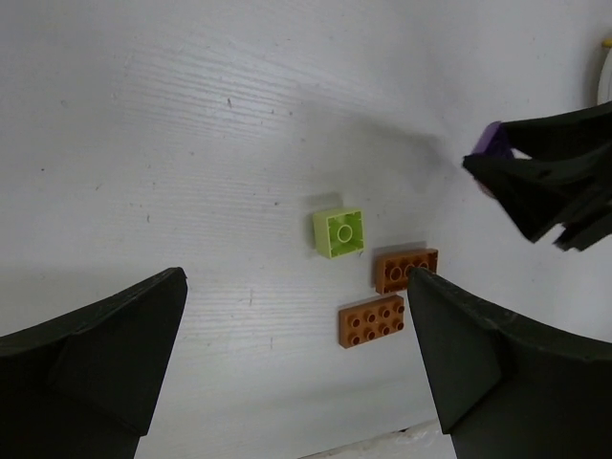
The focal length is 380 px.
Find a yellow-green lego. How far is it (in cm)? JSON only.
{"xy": [338, 227], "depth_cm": 26.8}
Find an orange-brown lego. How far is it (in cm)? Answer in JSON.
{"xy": [370, 320], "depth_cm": 31.4}
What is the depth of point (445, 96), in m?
0.324
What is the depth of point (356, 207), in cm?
29.9
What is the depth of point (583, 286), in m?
0.513
